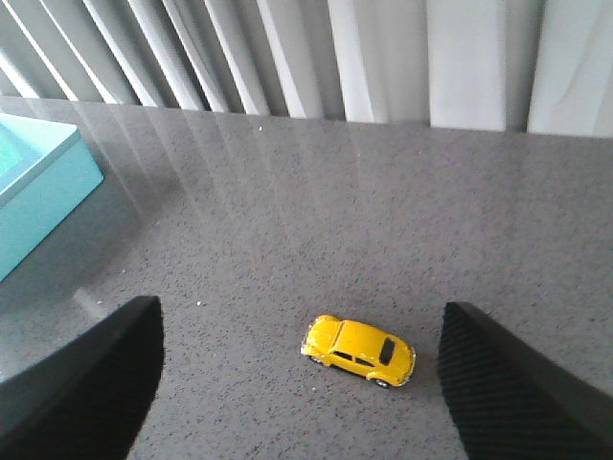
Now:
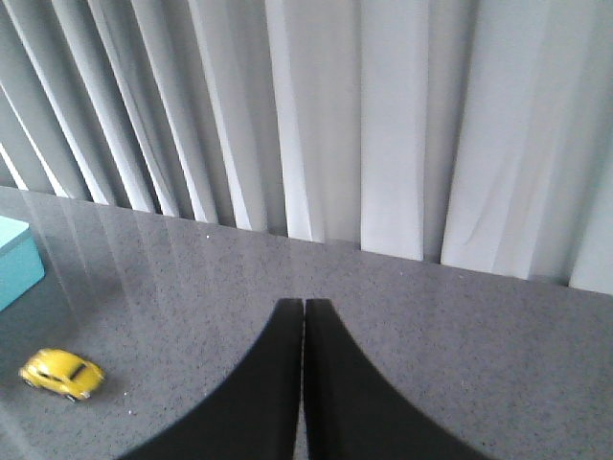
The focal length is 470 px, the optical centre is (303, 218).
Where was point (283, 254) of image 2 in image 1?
[342, 139]
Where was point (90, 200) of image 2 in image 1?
[139, 104]
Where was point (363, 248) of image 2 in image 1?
[433, 124]
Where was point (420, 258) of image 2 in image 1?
[502, 127]
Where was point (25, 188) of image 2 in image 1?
[75, 99]
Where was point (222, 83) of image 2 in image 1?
out of view
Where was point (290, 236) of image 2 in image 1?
[349, 119]
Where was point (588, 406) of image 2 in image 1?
out of view
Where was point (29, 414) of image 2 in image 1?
[103, 309]
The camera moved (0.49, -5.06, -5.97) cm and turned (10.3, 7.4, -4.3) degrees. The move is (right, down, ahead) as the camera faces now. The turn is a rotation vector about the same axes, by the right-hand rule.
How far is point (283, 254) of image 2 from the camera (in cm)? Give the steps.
In image 1: (342, 139)
Lens distortion: small
Without the rotation = (342, 139) rotated by (-10.3, -7.4, 4.3) degrees = (284, 225)
Disparity in y = 225 - 254 = -29 px
Pixels from centre = 225 - 218 = 7 px
Depth = (focal length × move down - pixels from centre × move ahead) / disparity = (470 × (-5.06) - 7 × (-5.97)) / (-29) = (-2378.2 - (-41.79)) / (-29) = -2336.41 / (-29) = 80.6 cm
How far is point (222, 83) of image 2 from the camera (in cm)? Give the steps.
In image 1: out of view, so can't triangulate
Depth ≈ 71.5 cm
